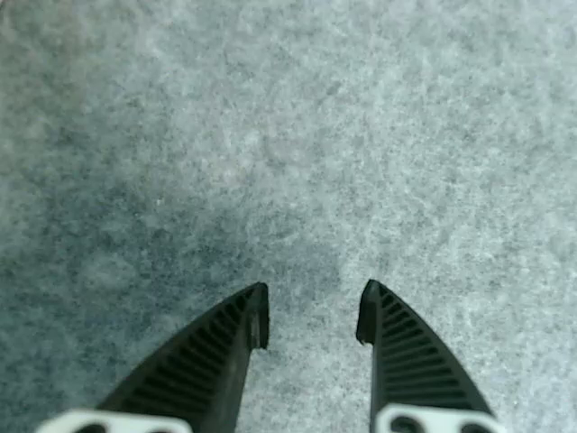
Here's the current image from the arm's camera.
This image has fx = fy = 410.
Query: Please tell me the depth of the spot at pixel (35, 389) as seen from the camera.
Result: From where the picture was taken, the spot at pixel (35, 389) is about 122 millimeters away.
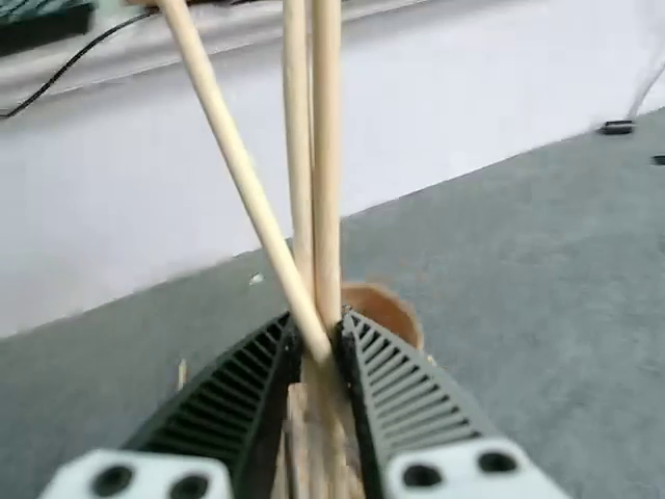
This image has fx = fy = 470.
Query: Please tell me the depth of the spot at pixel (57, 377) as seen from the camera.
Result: From where the picture was taken, the spot at pixel (57, 377) is about 462 millimeters away.
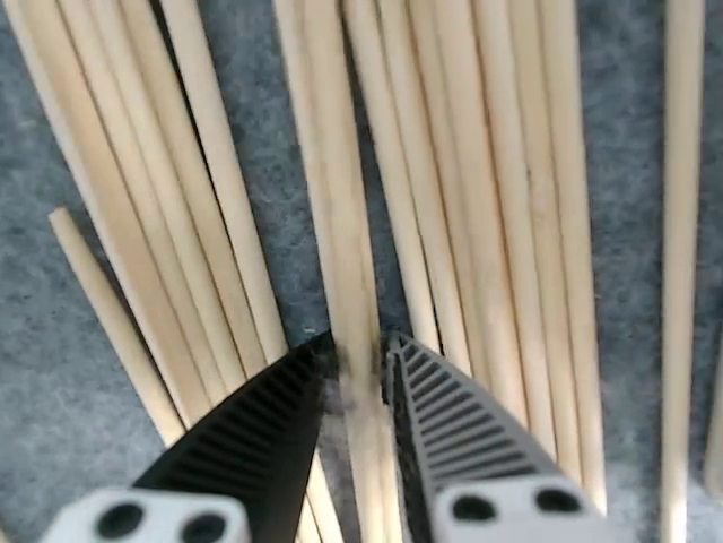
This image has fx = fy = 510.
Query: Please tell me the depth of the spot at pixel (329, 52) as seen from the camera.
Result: From where the picture was taken, the spot at pixel (329, 52) is about 89 millimeters away.
